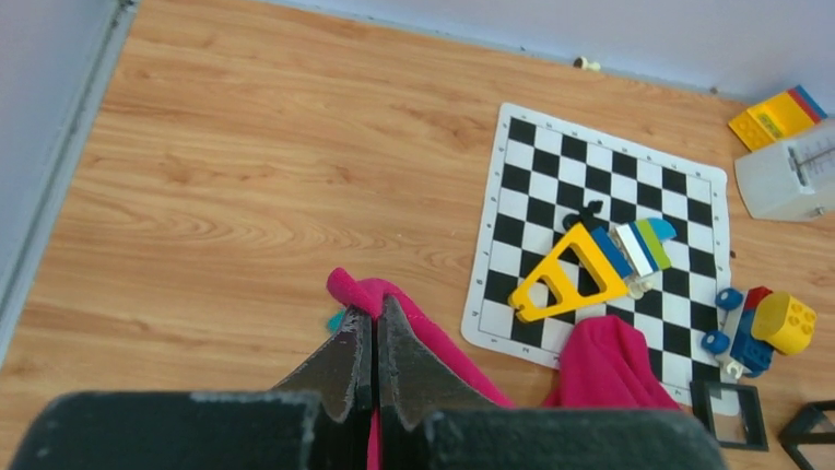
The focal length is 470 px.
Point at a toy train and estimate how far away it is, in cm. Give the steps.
Pixel: (768, 326)
Edges: (744, 375), (772, 291)
Apparent span = √((772 − 744)² + (375 − 291)²) = 89 px
True span ≈ 9.9 cm
Distance = focal length × true span ÷ apparent span = 470 × 9.9 ÷ 89 = 52.3 cm
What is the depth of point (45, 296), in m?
0.46
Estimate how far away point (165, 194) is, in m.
0.51
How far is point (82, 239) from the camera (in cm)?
48.0
